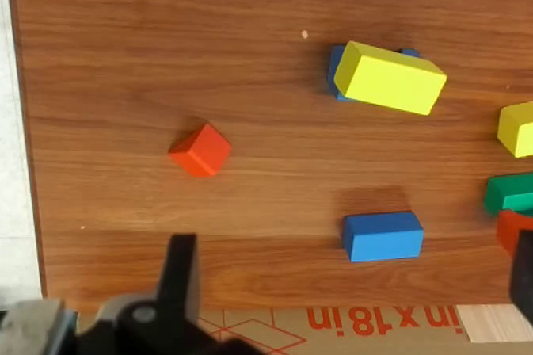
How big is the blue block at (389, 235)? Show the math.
Physical size: about 6.9 cm
Opposite edges: (342, 239), (423, 233)
Size in the image = sqrt((423 - 342)^2 + (239 - 233)^2) = 81 px
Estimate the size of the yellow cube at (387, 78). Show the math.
Physical size: about 6.7 cm
Opposite edges: (338, 67), (440, 90)
Size in the image = sqrt((440 - 338)^2 + (90 - 67)^2) = 105 px
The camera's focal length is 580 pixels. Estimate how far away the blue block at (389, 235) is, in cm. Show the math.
Distance = focal length * physical size / size in the image = 580 * 6.9 / 81 = 49.4 cm
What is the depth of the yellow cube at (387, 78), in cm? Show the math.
Distance = focal length * physical size / size in the image = 580 * 6.7 / 105 = 37.0 cm
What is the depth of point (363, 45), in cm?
37.6
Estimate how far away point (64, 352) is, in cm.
10.4
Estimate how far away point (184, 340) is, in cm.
10.5
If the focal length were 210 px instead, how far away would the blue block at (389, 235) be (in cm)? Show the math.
Distance = focal length * physical size / size in the image = 210 * 6.9 / 81 = 17.9 cm
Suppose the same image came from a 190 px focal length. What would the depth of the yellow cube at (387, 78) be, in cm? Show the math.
Distance = focal length * physical size / size in the image = 190 * 6.7 / 105 = 12.1 cm
